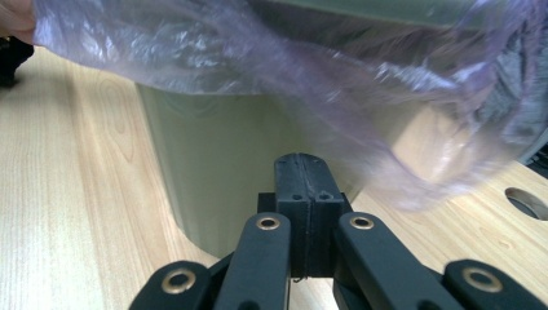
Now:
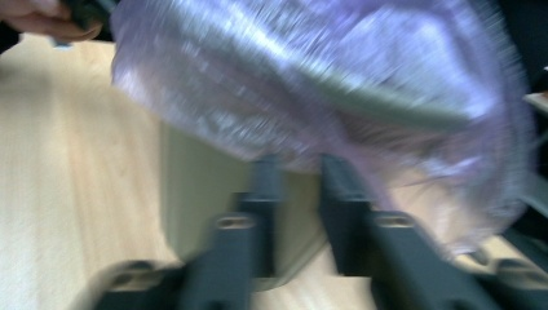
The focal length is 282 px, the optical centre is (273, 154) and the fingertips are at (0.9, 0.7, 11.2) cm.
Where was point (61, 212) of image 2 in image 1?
[70, 202]
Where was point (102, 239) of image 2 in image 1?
[112, 224]
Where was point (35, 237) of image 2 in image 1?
[47, 228]
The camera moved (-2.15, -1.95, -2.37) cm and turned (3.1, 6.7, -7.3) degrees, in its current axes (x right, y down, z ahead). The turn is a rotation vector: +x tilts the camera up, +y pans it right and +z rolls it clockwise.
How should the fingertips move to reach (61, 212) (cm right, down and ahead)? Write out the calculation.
Same point in image 1: (70, 202)
Lens distortion: small
With the camera's turn undone = (70, 202) rotated by (-3.1, -6.7, 7.3) degrees = (7, 192)
Disparity in x = 7 - 61 = -54 px
Pixels from centre = 7 - 273 = -266 px
Depth = (focal length × move right - pixels from centre × move ahead) / disparity = (282 × (-2.15) - (-266) × (-2.37)) / (-54) = (-606.3 - 630.42) / (-54) = -1236.72 / (-54) = 22.9 cm
Right of the camera ≈ -17.4 cm
Down from the camera ≈ 4.8 cm
From the fingertips = (right, down, depth) - fingertips = (-17.4, 4.8, 22.9) - (0.9, 0.7, 11.2) = (-18.3, 4.1, 11.7) cm
If I closed now, would that point be between the fingertips? no
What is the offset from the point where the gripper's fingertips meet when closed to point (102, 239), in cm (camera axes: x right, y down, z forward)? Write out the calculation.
Same point in image 1: (112, 224)
Lens distortion: small
With the camera's turn undone = (112, 224) rotated by (-3.1, -6.7, 7.3) degrees = (53, 221)
Disparity in x = 53 - 102 = -49 px
Pixels from centre = 53 - 273 = -220 px
Depth = (focal length × move right - pixels from centre × move ahead) / disparity = (282 × (-2.15) - (-220) × (-2.37)) / (-49) = (-606.3 - 521.4) / (-49) = -1127.7 / (-49) = 23.0 cm
Right of the camera = (x - centre x) × depth / focal length = (102 - 273) × 23.0 / 282 = -13.9 cm
Down from the camera = (y - centre y) × depth / focal length = (239 - 154) × 23.0 / 282 = 6.9 cm
From the fingertips = (right, down, depth) - fingertips = (-13.9, 6.9, 23.0) - (0.9, 0.7, 11.2) = (-14.8, 6.2, 11.8) cm
If I closed now, would that point be between the fingertips? no
